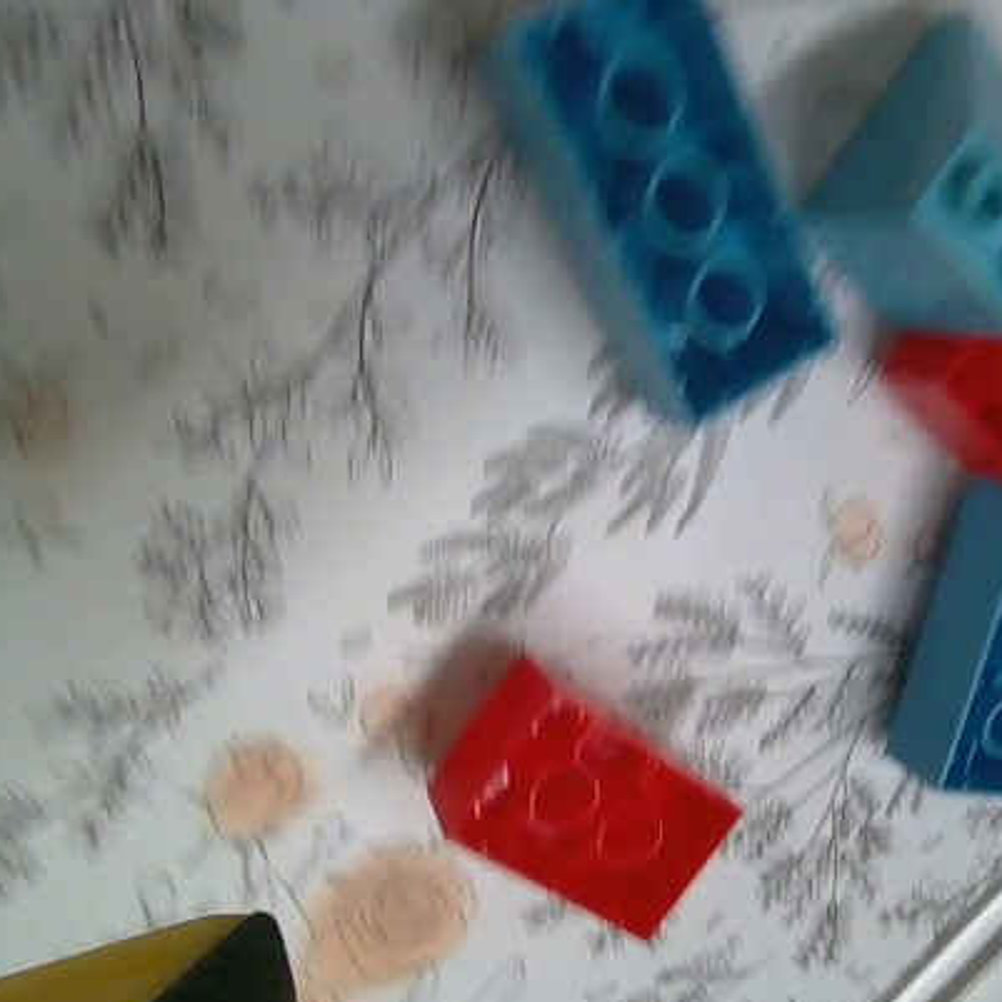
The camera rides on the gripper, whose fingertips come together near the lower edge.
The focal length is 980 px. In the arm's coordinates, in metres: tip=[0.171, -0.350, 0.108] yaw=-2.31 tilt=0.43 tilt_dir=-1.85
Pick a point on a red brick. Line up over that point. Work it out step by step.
Red brick: at (580, 795)
Spot straight below the gripper: (454, 666)
Error right in the image ≈ 0.016 m
Error up in the image ≈ -0.019 m
Image right, in the arm's axes = (cos(yaw), sin(yaw)) = (cos(-2.31), sin(-2.31)) = (-0.674, -0.739)
Image up, in the arm's axes = (-sin(yaw), cos(yaw)) = (0.739, -0.674)
Move = error right * image right + error up * image up = 0.016 * (-0.674, -0.739) + (-0.019) * (0.739, -0.674) = (-0.025, 0.001) m
New position = tip + move = (0.171, -0.350) + (-0.025, 0.001) = (0.146, -0.349) m
Length of the move = sqrt((-0.025)^2 + 0.001^2) = 0.025 m
Lined up already (within 0.02 m)? 0.025 >= 0.02, so no
